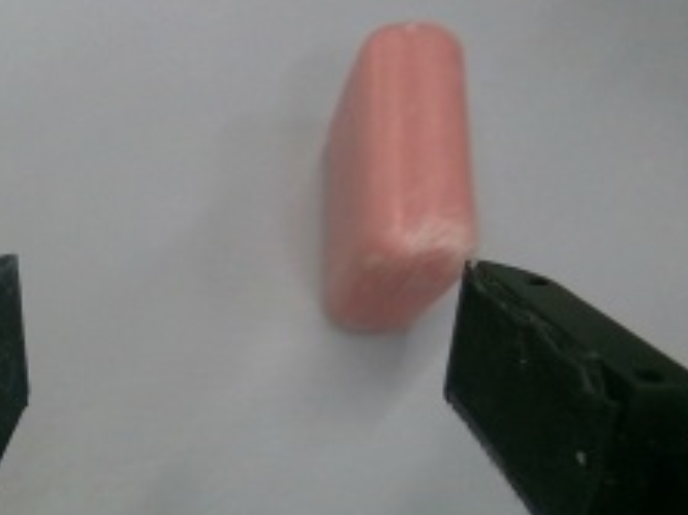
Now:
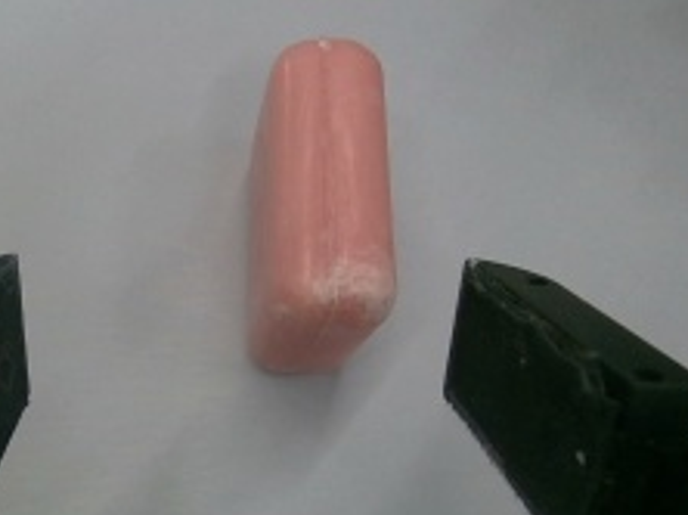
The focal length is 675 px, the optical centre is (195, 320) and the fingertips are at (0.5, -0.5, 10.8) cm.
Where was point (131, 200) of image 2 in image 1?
[214, 172]
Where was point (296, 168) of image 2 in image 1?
[386, 135]
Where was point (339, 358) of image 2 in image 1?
[410, 316]
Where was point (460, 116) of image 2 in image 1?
[522, 104]
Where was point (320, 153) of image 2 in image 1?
[408, 123]
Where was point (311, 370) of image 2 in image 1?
[383, 328]
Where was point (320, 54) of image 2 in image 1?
[407, 36]
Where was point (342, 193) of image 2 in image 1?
[429, 159]
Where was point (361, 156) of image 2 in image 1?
[445, 126]
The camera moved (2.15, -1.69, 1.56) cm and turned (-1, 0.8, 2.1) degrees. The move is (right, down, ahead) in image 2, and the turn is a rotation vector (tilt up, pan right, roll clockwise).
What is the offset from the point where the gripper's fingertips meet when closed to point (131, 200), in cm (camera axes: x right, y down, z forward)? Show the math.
Same point in image 1: (214, 172)
Lens distortion: small
With the camera's turn undone = (214, 172) rotated by (1, -0.8, -2.1) degrees = (199, 159)
Parallax in x = 199 - 131 = 68 px
Pixels from centre = 199 - 195 = 4 px
Depth = (focal length · move right - pixels from centre · move ahead) / parallax = (675 · 2.15 - 4 · 1.56) / 68 = (1451.25 - 6.24) / 68 = 1445.01 / 68 = 21.3 cm
Right of the camera = (x - centre x) · depth / focal length = (131 - 195) · 21.3 / 675 = -2.0 cm
Down from the camera = (y - centre y) · depth / focal length = (200 - 320) · 21.3 / 675 = -3.8 cm
Offset = (right, down, depth) - fingertips = (-2.0, -3.8, 21.3) - (0.5, -0.5, 10.8) = (-2.5, -3.3, 10.5) cm
Between the fingers? no
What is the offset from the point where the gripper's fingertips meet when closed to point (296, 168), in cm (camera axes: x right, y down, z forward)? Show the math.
Same point in image 1: (386, 135)
Lens distortion: small
With the camera's turn undone = (386, 135) rotated by (1, -0.8, -2.1) degrees = (370, 116)
Parallax in x = 370 - 296 = 74 px
Pixels from centre = 370 - 195 = 175 px
Depth = (focal length · move right - pixels from centre · move ahead) / parallax = (675 · 2.15 - 175 · 1.56) / 74 = (1451.25 - 273) / 74 = 1178.25 / 74 = 15.9 cm
Right of the camera = (x - centre x) · depth / focal length = (296 - 195) · 15.9 / 675 = 2.4 cm
Down from the camera = (y - centre y) · depth / focal length = (168 - 320) · 15.9 / 675 = -3.6 cm
Offset = (right, down, depth) - fingertips = (2.4, -3.6, 15.9) - (0.5, -0.5, 10.8) = (1.9, -3.1, 5.1) cm
Between the fingers? no
